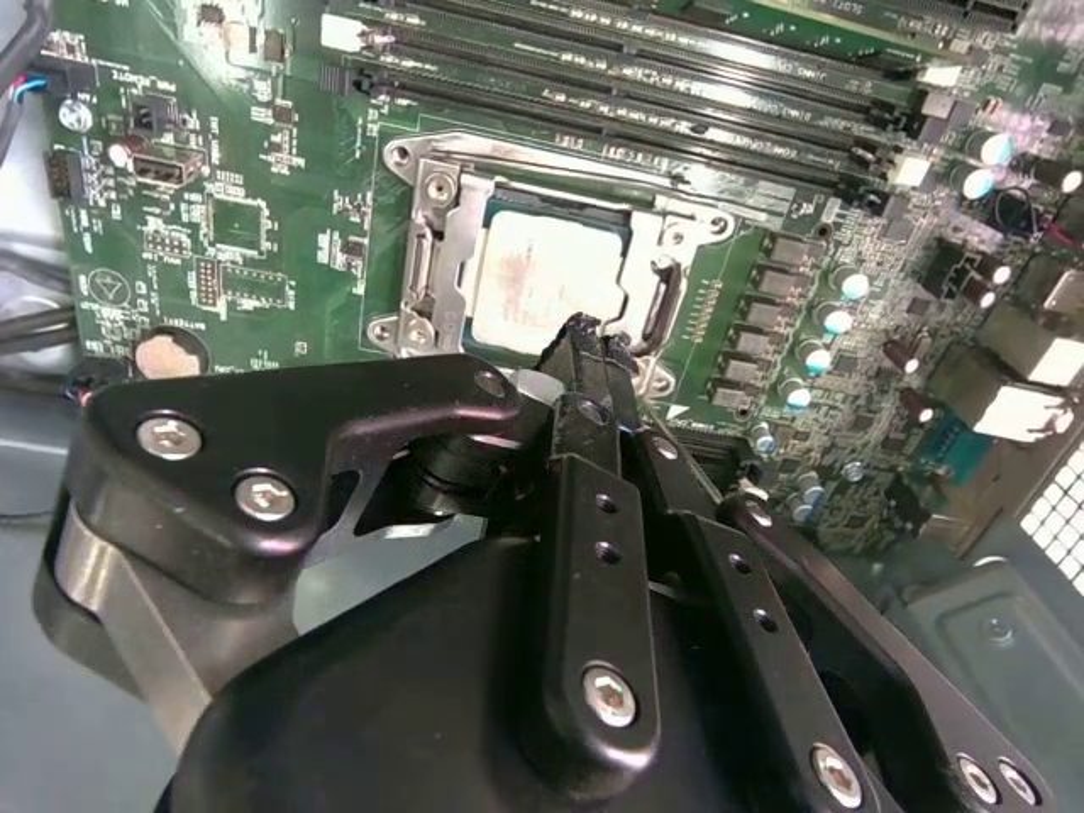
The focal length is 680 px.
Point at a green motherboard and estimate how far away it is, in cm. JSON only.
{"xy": [800, 195], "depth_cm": 19.4}
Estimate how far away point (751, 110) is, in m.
0.180
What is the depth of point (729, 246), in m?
0.202
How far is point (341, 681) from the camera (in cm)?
6.0
